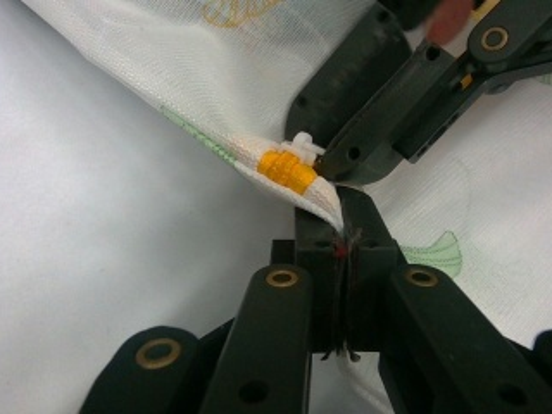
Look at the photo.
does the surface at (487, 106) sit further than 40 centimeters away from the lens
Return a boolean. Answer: False
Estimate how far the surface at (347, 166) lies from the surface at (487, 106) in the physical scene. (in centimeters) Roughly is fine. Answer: 10 centimeters.
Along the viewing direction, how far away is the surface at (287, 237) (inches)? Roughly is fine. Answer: 4 inches.
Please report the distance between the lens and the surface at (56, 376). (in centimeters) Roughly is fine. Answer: 10 centimeters.
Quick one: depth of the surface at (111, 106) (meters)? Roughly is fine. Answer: 0.14 meters.
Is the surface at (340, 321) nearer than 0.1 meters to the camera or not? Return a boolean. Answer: True
